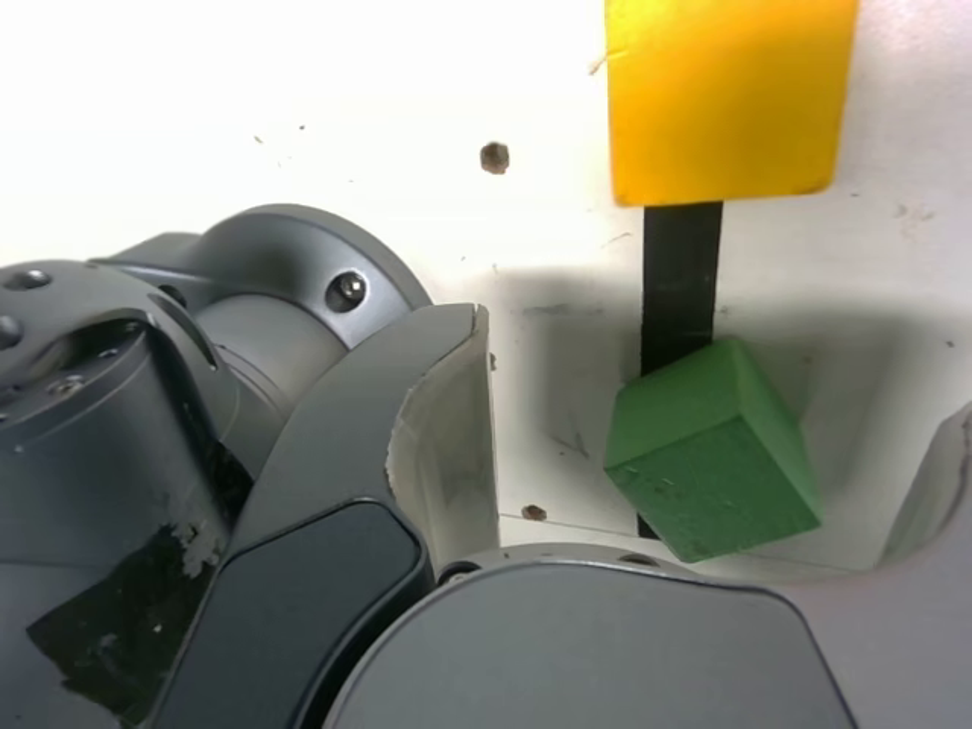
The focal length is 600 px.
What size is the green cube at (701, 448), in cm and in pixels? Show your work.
Physical span ≈ 5.4 cm
Edge pixels: (662, 370), (751, 548)
Span in pixels = √((751 − 662)² + (548 − 370)²) = 199 px
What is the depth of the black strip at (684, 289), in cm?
16.4
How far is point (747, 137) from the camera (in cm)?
10.7
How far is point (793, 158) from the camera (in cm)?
10.7
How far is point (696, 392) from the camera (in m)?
0.158
